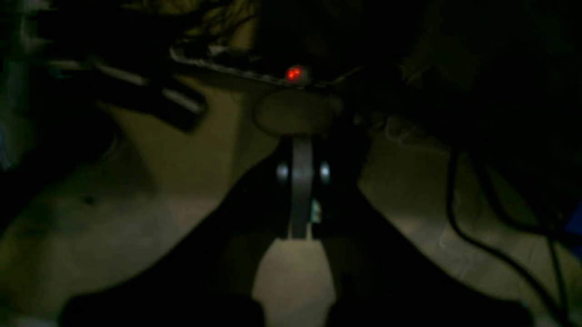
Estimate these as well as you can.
### Depth to the spot at <493, 230>, please.
a. 23.3 cm
b. 11.3 cm
a

